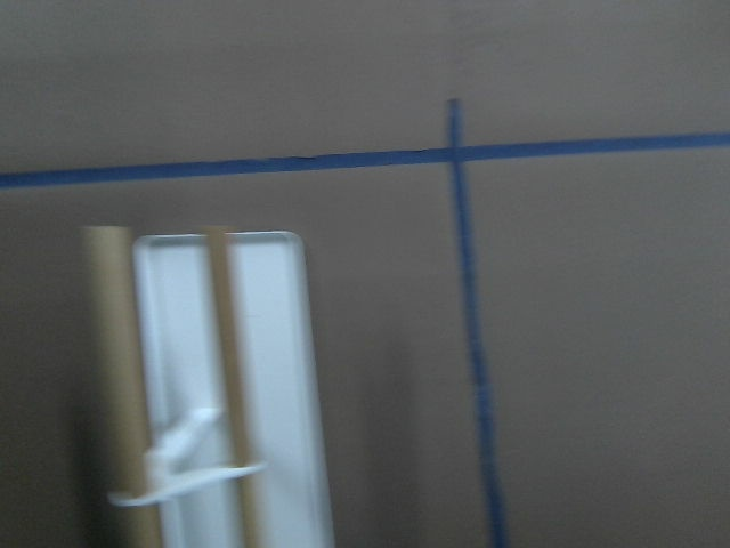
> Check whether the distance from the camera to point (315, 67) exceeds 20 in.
No.
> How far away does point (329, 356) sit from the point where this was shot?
14.5 in.
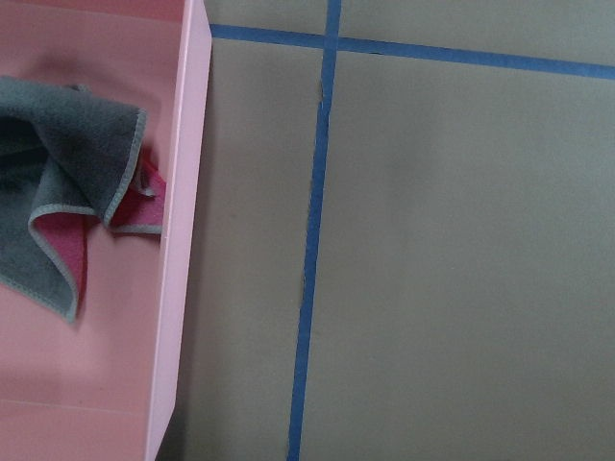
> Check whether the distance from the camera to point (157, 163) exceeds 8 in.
Yes.
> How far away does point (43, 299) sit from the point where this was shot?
13.3 in.
